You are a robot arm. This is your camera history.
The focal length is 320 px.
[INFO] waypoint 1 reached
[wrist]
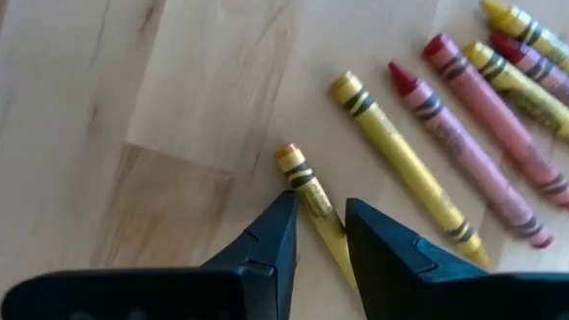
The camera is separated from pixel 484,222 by 0.12 metres.
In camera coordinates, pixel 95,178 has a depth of 0.11 metres.
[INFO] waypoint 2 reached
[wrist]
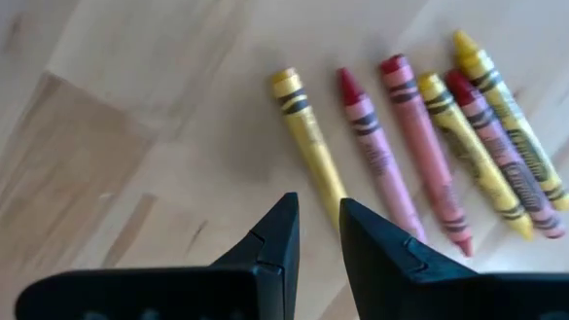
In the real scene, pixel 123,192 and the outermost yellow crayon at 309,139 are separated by 0.07 metres, point to point.
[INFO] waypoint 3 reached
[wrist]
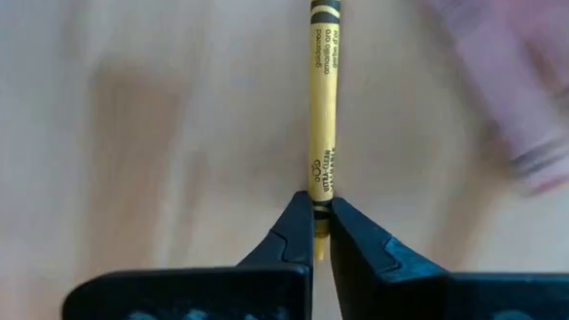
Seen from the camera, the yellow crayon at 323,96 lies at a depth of 0.09 metres.
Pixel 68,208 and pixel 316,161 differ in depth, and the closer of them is pixel 316,161.
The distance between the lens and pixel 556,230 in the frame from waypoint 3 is 0.09 metres.
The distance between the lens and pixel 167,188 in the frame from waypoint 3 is 0.12 metres.
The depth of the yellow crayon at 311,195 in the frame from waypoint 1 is 0.11 metres.
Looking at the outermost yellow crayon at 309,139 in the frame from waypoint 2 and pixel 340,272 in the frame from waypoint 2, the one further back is pixel 340,272 in the frame from waypoint 2.
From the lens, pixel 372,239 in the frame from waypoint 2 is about 0.07 metres away.
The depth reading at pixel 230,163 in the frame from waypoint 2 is 0.12 metres.
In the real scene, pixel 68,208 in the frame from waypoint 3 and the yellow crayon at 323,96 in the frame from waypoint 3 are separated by 0.12 metres, point to point.
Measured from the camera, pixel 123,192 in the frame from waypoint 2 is 0.11 metres away.
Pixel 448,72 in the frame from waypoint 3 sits 0.09 metres from the camera.
